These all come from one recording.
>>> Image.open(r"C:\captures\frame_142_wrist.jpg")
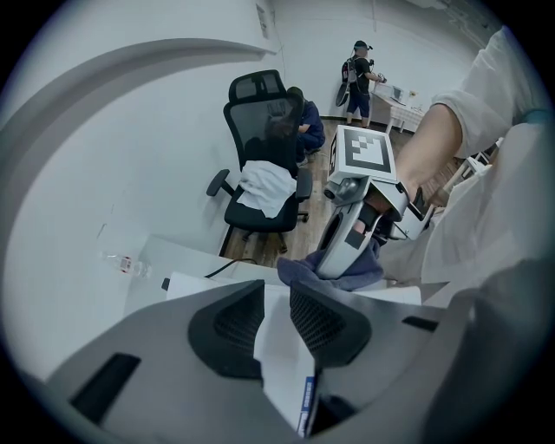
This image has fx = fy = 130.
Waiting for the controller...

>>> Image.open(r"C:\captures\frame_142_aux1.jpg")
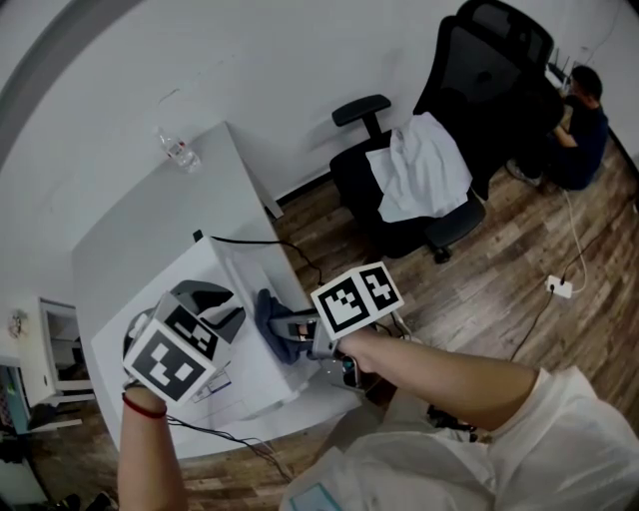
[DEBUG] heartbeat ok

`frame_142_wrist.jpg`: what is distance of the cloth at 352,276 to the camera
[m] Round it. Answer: about 0.13 meters
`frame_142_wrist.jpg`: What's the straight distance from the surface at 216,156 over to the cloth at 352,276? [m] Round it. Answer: about 1.14 meters
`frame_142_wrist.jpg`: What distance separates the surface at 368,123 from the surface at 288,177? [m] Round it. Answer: about 2.82 meters
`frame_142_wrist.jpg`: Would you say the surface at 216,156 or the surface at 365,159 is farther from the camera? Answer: the surface at 216,156
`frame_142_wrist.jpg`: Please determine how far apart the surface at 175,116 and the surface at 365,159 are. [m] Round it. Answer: about 0.95 meters
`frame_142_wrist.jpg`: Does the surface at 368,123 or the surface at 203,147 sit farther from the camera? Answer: the surface at 368,123
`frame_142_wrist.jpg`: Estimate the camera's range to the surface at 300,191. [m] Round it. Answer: about 0.67 meters
